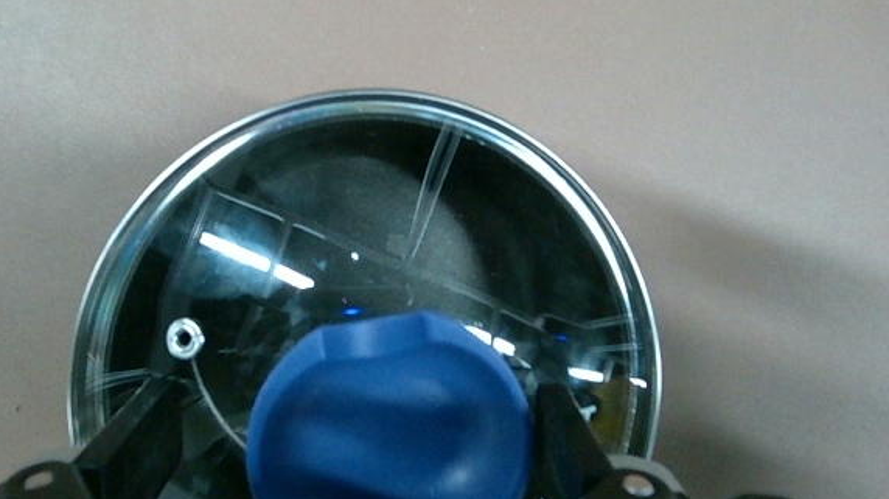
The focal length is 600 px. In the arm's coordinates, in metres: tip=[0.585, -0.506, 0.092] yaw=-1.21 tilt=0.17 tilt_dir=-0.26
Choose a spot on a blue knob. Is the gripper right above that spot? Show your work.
Blue knob: pixel (389, 434)
Where the gripper would land: (358, 417)
Offset right in the picture ≈ 0.006 m
Offset up in the picture ≈ 0.006 m (as if seen from straight overhead; perspective puts the point's pixel below the landing spot)
Picture right, in the arm's axes = (cos(yaw), sin(yaw)) = (cos(-1.21), sin(-1.21)) = (0.353, -0.936)
Picture up, in the arm's axes = (-sin(yaw), cos(yaw)) = (0.936, 0.353)
Move = offset right × picture right + offset up × picture up = 0.006 × (0.353, -0.936) + 0.006 × (0.936, 0.353) = (0.008, -0.003) m
Target = tip + move = (0.585, -0.506) + (0.008, -0.003) = (0.593, -0.509) m
Length of the move = √(0.008² + (-0.003)²) = 0.009 m
Lined up (within 0.02 m)? 0.009 < 0.02, so yes
